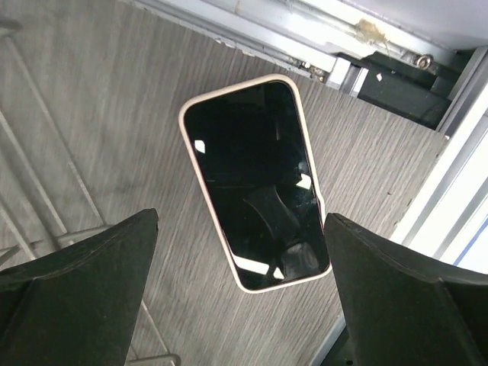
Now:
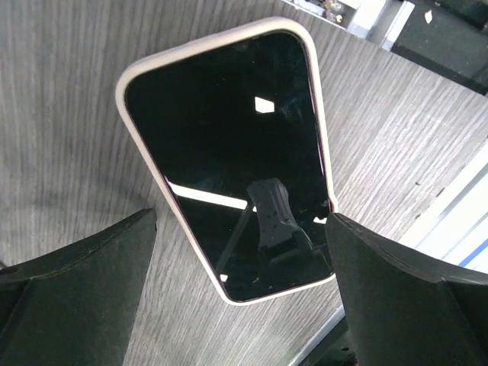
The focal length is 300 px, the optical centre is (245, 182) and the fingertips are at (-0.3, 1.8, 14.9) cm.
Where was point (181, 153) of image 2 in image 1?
[214, 158]
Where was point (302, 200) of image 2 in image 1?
[297, 198]
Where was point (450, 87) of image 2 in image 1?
[397, 119]
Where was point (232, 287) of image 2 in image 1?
[245, 275]
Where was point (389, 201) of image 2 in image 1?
[368, 208]
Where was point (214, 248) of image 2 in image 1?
[233, 235]
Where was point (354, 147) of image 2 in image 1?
[334, 161]
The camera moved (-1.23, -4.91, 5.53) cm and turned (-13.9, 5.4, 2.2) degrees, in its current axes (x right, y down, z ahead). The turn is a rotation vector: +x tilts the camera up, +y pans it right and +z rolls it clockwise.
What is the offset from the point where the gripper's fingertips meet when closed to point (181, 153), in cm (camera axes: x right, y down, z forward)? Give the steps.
Same point in image 1: (214, 158)
Lens distortion: small
With the camera's turn undone = (214, 158) rotated by (13.9, -5.4, -2.2) degrees = (180, 83)
Disparity in y = 83 - 153 = -70 px
Pixels from centre = 83 - 182 = -99 px
Depth = (focal length * move down - pixels from centre * move ahead) / disparity = (300 * (-4.91) - (-99) * 5.53) / (-70) = (-1473 - (-547.47)) / (-70) = -925.53 / (-70) = 13.2 cm
Right of the camera = (x - centre x) * depth / focal length = (181 - 245) * 13.2 / 300 = -2.8 cm
Down from the camera = (y - centre y) * depth / focal length = (153 - 182) * 13.2 / 300 = -1.3 cm
Offset = (right, down, depth) - fingertips = (-2.8, -1.3, 13.2) - (-0.3, 1.8, 14.9) = (-2.5, -3.1, -1.7) cm
Would closing now pinch that exact spot? no
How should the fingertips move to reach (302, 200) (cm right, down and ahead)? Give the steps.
Same point in image 1: (297, 198)
Lens distortion: small
With the camera's turn undone = (297, 198) rotated by (13.9, -5.4, -2.2) degrees = (268, 123)
Disparity in y = 123 - 200 = -77 px
Pixels from centre = 123 - 182 = -59 px
Depth = (focal length * move down - pixels from centre * move ahead) / disparity = (300 * (-4.91) - (-59) * 5.53) / (-77) = (-1473 - (-326.27)) / (-77) = -1146.73 / (-77) = 14.9 cm
Right of the camera = (x - centre x) * depth / focal length = (302 - 245) * 14.9 / 300 = 2.8 cm
Down from the camera = (y - centre y) * depth / focal length = (200 - 182) * 14.9 / 300 = 0.9 cm
Offset = (right, down, depth) - fingertips = (2.8, 0.9, 14.9) - (-0.3, 1.8, 14.9) = (3.1, -0.9, 0.0) cm
Would closing now pinch that exact spot? maybe
